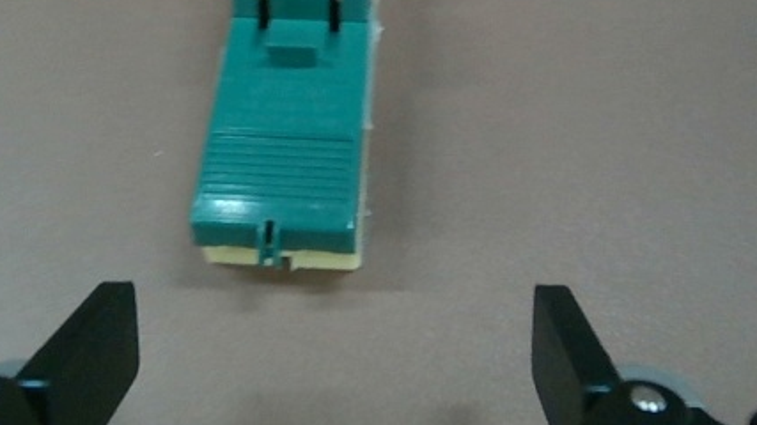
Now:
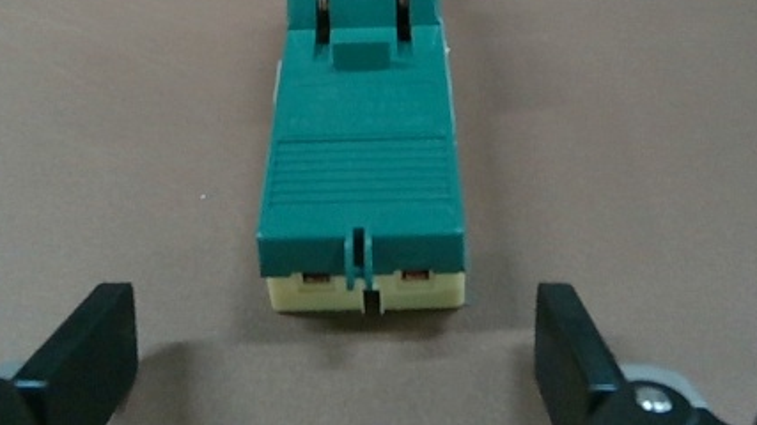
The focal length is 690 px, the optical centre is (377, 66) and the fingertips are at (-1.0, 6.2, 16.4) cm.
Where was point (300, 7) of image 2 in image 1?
out of view
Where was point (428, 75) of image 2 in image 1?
[348, 75]
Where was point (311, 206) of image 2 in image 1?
[234, 196]
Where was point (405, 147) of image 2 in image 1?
[317, 147]
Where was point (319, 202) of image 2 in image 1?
[242, 194]
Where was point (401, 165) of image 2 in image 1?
[312, 164]
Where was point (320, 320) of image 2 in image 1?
[243, 271]
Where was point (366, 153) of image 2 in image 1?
[284, 150]
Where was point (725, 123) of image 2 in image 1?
[623, 113]
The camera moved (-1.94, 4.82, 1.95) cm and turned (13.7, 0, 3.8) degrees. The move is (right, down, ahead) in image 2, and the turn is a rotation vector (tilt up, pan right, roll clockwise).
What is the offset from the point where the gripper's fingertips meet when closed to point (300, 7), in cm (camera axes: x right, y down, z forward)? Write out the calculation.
In image 1: out of view, so can't triangulate
Depth by eye ≈ 18.8 cm
Right of the camera = (x − centre x) × depth / focal length = (300 − 377) × 18.8 / 690 = -2.1 cm
Down from the camera = (y − centre y) × depth / focal length = (7 − 66) × 18.8 / 690 = -1.6 cm
From the fingertips = (right, down, depth) − fingertips = (-2.1, -1.6, 18.8) − (-1.0, 6.2, 16.4) = (-1.1, -7.8, 2.4) cm
Between the fingers? no
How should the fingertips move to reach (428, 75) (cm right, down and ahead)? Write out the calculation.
In image 1: (348, 75)
Lens distortion: small
Without the rotation = (348, 75) rotated by (-13.7, 0, -3.8) degrees = (353, 246)
Disparity in y = 246 − 75 = 171 px
Pixels from centre = 246 − 66 = 180 px
Depth = (focal length × move down − pixels from centre × move ahead) / disparity = (690 × 4.82 − 180 × 1.95) / 171 = (3325.8 − 351) / 171 = 2974.8 / 171 = 17.4 cm
Right of the camera = (x − centre x) × depth / focal length = (428 − 377) × 17.4 / 690 = 1.3 cm
Down from the camera = (y − centre y) × depth / focal length = (75 − 66) × 17.4 / 690 = 0.2 cm
From the fingertips = (right, down, depth) − fingertips = (1.3, 0.2, 17.4) − (-1.0, 6.2, 16.4) = (2.3, -6.0, 1.0) cm
Between the fingers? no
